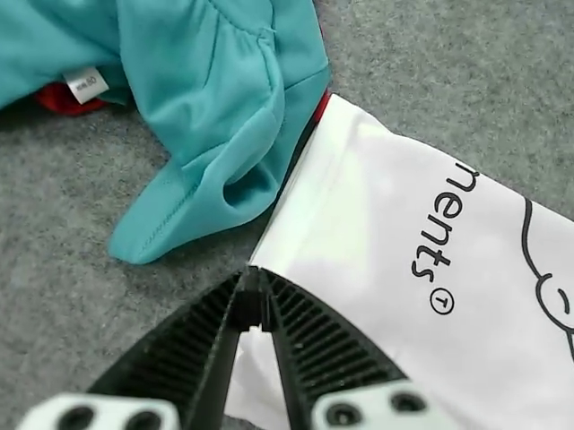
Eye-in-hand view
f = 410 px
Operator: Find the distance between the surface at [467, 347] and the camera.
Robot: roughly 18.1 centimeters
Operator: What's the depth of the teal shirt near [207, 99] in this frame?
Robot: roughly 16.2 centimeters
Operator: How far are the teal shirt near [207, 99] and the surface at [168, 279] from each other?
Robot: roughly 7.5 centimeters
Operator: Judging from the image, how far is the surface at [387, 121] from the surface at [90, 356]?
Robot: roughly 17.1 centimeters
